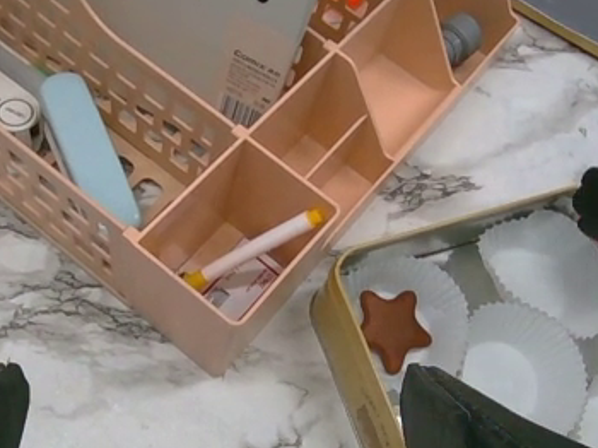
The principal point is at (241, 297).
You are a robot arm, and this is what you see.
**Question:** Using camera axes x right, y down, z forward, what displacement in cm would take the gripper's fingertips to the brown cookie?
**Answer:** (9.5, 0.1, 23.8)

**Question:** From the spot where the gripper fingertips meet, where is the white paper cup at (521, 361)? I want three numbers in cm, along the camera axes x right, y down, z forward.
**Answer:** (17.5, 2.0, 25.1)

